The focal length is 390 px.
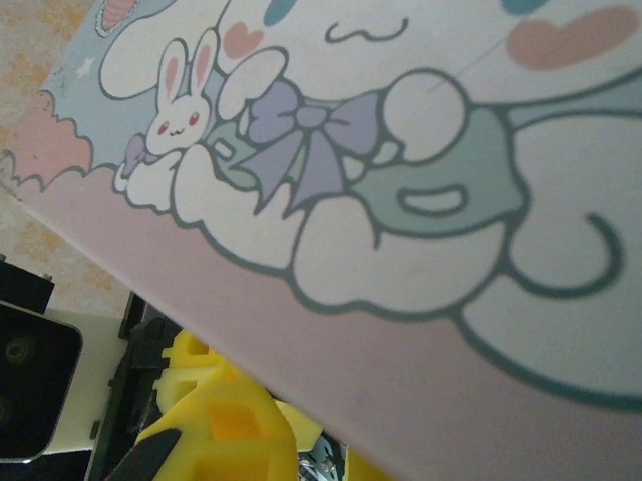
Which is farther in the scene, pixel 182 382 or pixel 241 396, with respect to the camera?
pixel 182 382

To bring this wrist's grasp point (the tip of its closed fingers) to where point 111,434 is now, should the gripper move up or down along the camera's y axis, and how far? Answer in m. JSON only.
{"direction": "down", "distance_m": 0.035}

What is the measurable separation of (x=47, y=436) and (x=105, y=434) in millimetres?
19

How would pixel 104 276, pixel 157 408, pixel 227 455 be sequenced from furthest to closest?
1. pixel 104 276
2. pixel 157 408
3. pixel 227 455

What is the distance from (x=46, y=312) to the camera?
142mm

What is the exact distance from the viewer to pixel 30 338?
0.399 feet

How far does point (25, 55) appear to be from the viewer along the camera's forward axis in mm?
509

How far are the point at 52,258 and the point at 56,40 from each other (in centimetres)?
30.0

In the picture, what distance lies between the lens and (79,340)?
13.8 centimetres

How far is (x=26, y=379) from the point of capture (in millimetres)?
120

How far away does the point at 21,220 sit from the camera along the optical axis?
1.746 feet

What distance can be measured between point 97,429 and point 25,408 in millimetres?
37

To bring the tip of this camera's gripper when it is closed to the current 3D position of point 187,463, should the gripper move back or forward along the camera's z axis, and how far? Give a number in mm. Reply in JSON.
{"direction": "back", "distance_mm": 38}

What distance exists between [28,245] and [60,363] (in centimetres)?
52.5

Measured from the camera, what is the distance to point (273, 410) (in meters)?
0.072

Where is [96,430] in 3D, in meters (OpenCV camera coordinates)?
(-0.087, 0.074, 0.148)

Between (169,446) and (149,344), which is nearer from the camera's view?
(169,446)

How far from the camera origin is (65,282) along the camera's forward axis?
57.6cm

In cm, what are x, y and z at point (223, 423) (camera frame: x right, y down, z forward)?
(-1.7, 3.2, 6.6)

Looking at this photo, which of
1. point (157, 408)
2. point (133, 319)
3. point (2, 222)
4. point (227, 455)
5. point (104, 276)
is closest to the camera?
point (227, 455)

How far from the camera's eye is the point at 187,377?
0.133 m

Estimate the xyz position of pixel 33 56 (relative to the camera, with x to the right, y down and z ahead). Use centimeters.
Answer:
(-38.5, -23.9, 51.3)

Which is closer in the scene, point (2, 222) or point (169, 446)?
point (169, 446)

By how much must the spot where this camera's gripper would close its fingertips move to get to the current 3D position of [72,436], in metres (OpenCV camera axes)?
(-0.093, 0.038, 0.050)

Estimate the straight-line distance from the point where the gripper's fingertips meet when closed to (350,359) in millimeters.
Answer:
38

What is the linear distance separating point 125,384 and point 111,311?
550 mm
